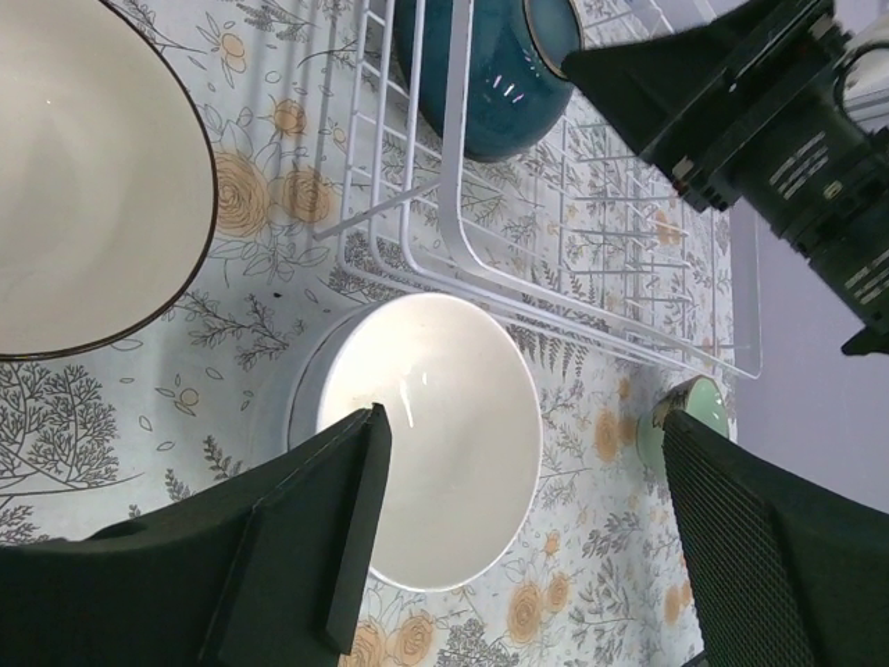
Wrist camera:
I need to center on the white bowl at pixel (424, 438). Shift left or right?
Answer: Left.
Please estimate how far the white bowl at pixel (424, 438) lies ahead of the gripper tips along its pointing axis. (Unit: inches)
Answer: 2.8 in.
